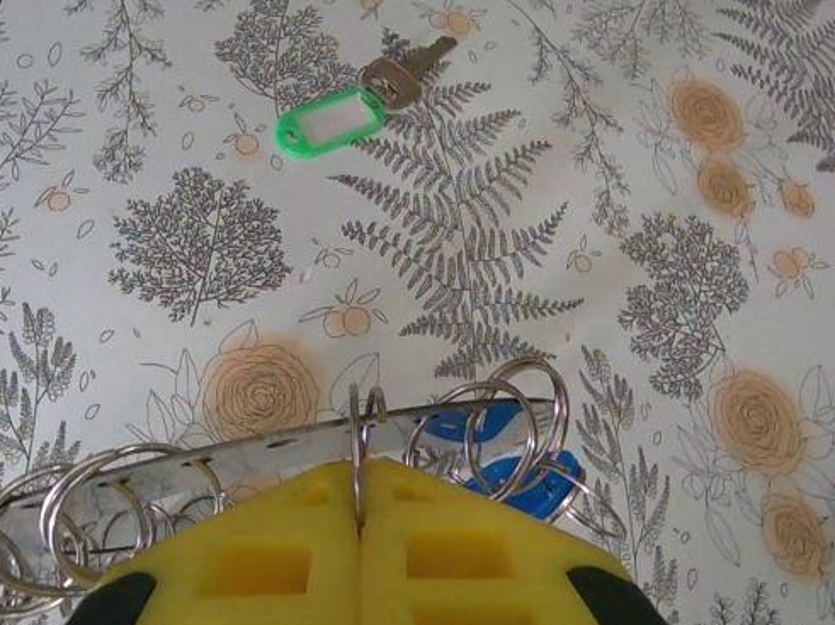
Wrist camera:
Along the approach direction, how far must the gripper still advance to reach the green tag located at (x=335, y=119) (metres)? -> 0.200 metres
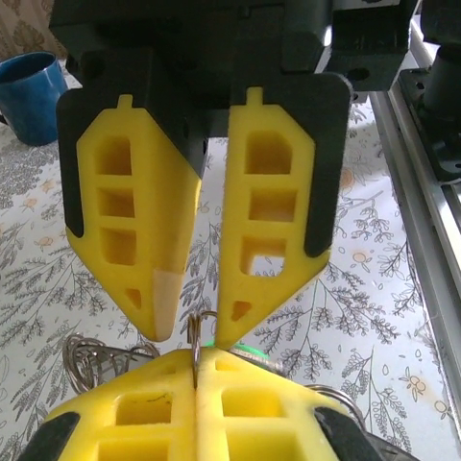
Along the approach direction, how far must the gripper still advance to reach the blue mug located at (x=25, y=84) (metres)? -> 0.370 metres
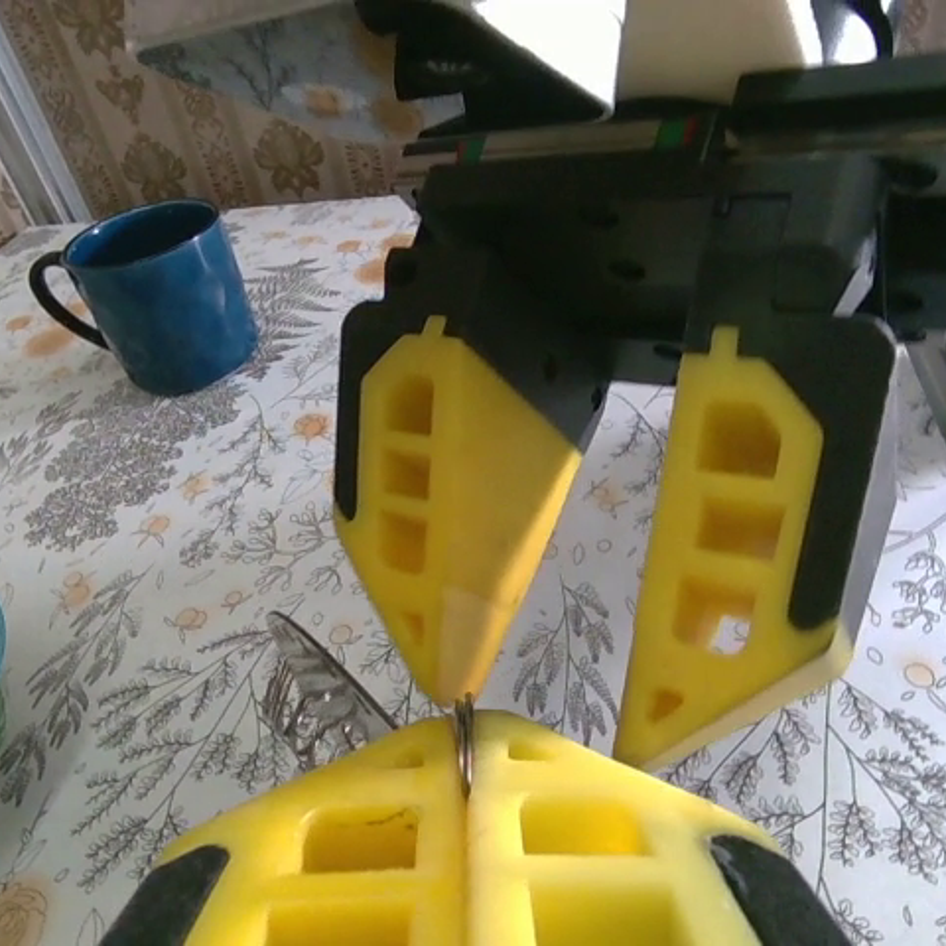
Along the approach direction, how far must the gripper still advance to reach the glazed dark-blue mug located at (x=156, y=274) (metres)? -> 0.333 metres
